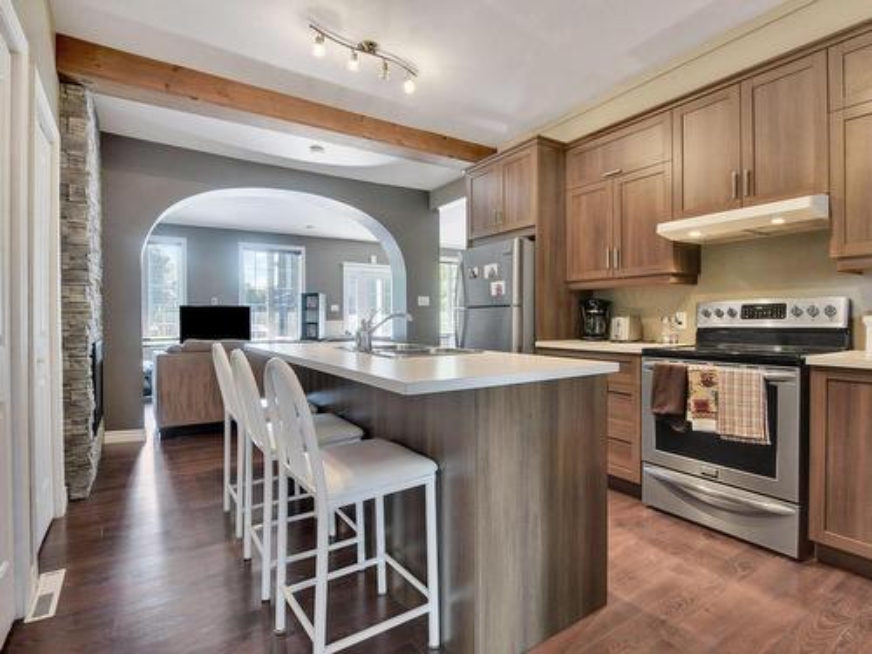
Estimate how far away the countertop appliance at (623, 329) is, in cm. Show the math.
Opposite edges: (609, 328), (642, 328)
Actual span ≈ 23.7 cm
Span in the image = 642 − 609 = 33 px
Focal length ≈ 470 px
Depth = focal length × actual span ÷ span in the image = 470 × 23.7 ÷ 33 = 337.5 cm
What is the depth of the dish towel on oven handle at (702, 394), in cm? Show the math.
Opposite edges: (703, 365), (701, 431)
Actual span ≈ 33.0 cm
Span in the image = √((703 − 701)² + (431 − 365)²) = 66 px
Depth = focal length × actual span ÷ span in the image = 470 × 33.0 ÷ 66 = 235.0 cm
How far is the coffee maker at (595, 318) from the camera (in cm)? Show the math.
Opposite edges: (595, 297), (595, 339)
Actual span ≈ 32.8 cm
Span in the image = 339 − 297 = 42 px
Depth = focal length × actual span ÷ span in the image = 470 × 32.8 ÷ 42 = 367.0 cm
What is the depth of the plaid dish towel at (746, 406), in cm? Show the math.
Opposite edges: (743, 367), (743, 442)
Actual span ≈ 35.0 cm
Span in the image = 442 − 367 = 75 px
Depth = focal length × actual span ÷ span in the image = 470 × 35.0 ÷ 75 = 219.3 cm
